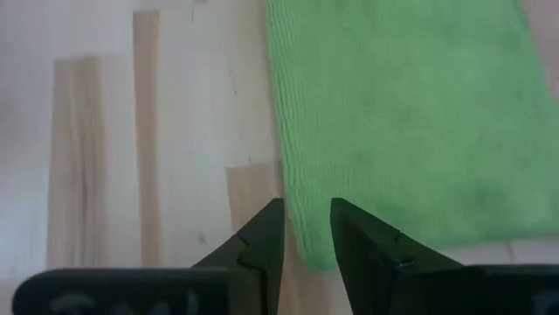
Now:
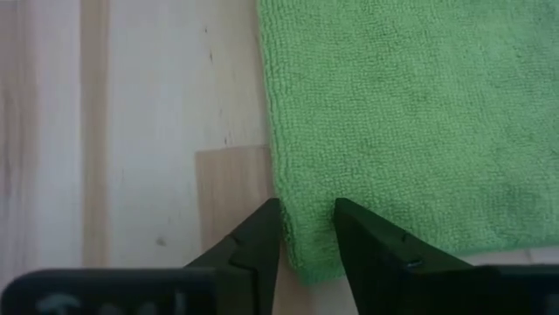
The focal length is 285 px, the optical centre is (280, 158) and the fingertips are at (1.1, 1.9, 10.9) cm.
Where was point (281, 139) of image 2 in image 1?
[290, 154]
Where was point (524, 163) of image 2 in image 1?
[494, 167]
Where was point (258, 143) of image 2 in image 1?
[276, 159]
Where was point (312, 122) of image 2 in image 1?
[315, 140]
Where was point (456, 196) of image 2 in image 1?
[435, 196]
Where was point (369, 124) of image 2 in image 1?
[362, 141]
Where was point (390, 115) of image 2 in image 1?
[380, 132]
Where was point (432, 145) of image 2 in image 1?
[415, 155]
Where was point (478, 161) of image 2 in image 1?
[454, 167]
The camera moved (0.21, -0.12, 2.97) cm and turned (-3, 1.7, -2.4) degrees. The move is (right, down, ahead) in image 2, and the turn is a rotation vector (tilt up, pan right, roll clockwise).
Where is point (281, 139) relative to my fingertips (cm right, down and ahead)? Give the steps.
In image 1: (290, 154)
Lens distortion: small
Without the rotation = (290, 154) rotated by (3, -1.7, 2.4) degrees = (282, 139)
Parallax in x = 282 - 281 = 1 px, too small to triangulate
Depth ≈ 11.6 cm
Right of the camera = (x - centre x) · depth / focal length = (281 - 280) · 11.6 / 285 = 0.0 cm
Down from the camera = (y - centre y) · depth / focal length = (139 - 158) · 11.6 / 285 = -0.8 cm
From the fingertips = (right, down, depth) - fingertips = (0.0, -0.8, 11.6) - (1.1, 1.9, 10.9) = (-1.1, -2.7, 0.7) cm
Between the fingers? no
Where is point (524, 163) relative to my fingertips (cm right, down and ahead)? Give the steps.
In image 1: (494, 167)
Lens distortion: small
Without the rotation = (494, 167) rotated by (3, -1.7, 2.4) degrees = (481, 161)
Parallax in x = 481 - 524 = -43 px
Pixels from centre = 481 - 280 = 201 px
Depth = (focal length · move right - pixels from centre · move ahead) / parallax = (285 · 0.21 - 201 · 2.97) / (-43) = (59.85 - 596.97) / (-43) = -537.12 / (-43) = 12.5 cm
Right of the camera ≈ 10.9 cm
Down from the camera ≈ 0.2 cm
From the fingertips = (right, down, depth) - fingertips = (10.9, 0.2, 12.5) - (1.1, 1.9, 10.9) = (9.8, -1.7, 1.6) cm
Between the fingers? no
